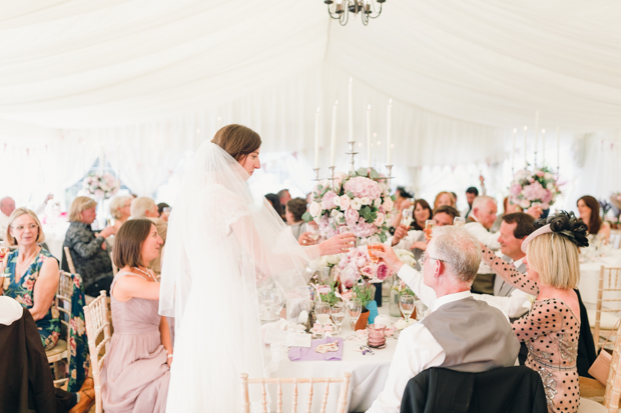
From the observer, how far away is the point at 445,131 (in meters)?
9.70

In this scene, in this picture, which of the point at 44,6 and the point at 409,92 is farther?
the point at 409,92

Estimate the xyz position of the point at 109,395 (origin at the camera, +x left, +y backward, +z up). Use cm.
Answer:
(110, -253, -104)

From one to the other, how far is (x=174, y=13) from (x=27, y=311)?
2632 mm

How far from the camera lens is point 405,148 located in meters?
9.67

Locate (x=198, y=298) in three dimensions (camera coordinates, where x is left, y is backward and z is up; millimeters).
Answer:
(509, -2100, -420)

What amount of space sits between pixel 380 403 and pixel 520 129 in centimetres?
798

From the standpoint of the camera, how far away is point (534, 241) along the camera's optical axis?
2211mm

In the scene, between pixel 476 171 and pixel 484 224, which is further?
pixel 476 171

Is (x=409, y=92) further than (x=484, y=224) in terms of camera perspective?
Yes

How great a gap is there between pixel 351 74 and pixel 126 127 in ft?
14.9

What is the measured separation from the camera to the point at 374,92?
9438mm

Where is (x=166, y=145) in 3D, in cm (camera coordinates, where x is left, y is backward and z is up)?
(281, -902, 120)

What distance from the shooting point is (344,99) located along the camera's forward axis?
31.2 ft

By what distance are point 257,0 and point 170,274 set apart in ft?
11.0

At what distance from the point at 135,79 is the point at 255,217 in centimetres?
417

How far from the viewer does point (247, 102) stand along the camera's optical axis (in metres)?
9.16

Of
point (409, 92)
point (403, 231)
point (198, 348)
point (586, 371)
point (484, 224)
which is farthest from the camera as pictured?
point (409, 92)

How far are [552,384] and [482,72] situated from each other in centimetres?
430

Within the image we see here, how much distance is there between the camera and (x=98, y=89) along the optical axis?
548cm

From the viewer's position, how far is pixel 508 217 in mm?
3273

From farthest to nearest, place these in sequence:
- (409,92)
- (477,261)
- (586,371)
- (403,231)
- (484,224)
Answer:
(409,92)
(484,224)
(403,231)
(586,371)
(477,261)

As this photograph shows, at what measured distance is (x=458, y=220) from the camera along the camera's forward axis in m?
2.59
